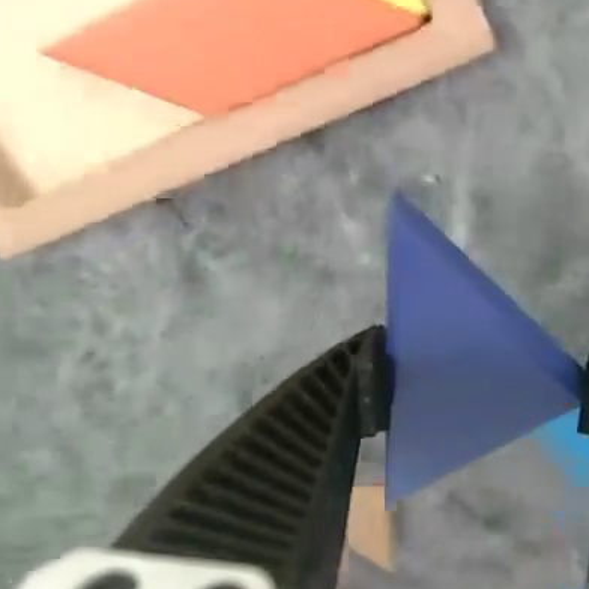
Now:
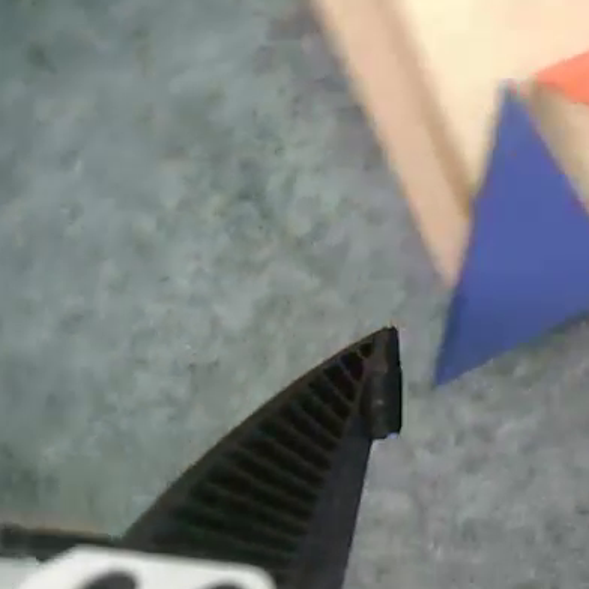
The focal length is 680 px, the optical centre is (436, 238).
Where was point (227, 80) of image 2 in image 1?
out of view
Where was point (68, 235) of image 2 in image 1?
out of view
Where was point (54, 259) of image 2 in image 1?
out of view
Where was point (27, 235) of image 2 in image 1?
out of view
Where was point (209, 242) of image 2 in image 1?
out of view
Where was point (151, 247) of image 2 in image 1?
out of view
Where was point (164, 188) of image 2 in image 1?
out of view
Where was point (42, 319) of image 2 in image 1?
out of view
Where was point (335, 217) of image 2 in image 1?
out of view
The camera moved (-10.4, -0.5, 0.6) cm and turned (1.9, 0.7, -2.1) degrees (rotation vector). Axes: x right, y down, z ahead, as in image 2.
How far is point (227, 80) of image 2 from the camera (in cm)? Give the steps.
Same point in image 1: out of view, so can't triangulate
Depth ≈ 14.3 cm
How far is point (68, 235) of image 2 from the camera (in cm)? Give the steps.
Same point in image 1: out of view, so can't triangulate
Depth ≈ 15.5 cm
